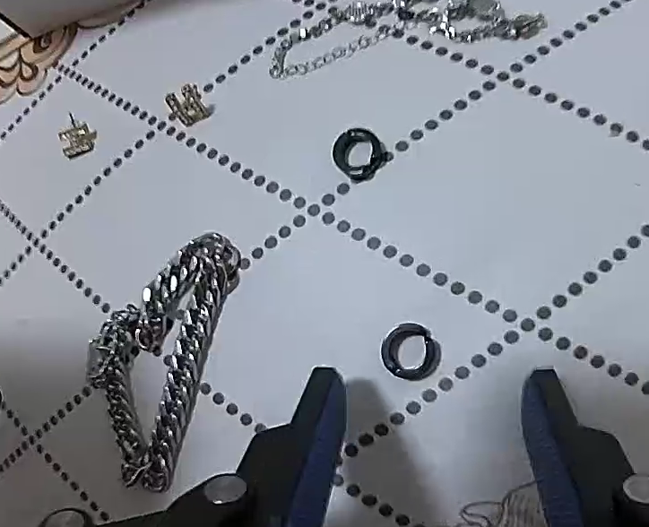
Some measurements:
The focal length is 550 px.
For this image, is the camera closer to the surface at (x=132, y=142) or not, when compared with the surface at (x=341, y=408)?
1) No
2) Yes
1) No

What is the Euclidean distance between the surface at (x=341, y=408) and the surface at (x=324, y=7)?
1) 193 mm
2) 119 mm
3) 508 mm
4) 313 mm
2) 119 mm

How far away does the surface at (x=431, y=107) sit from the point where this was shot?
1) 78 mm
2) 143 mm
2) 143 mm

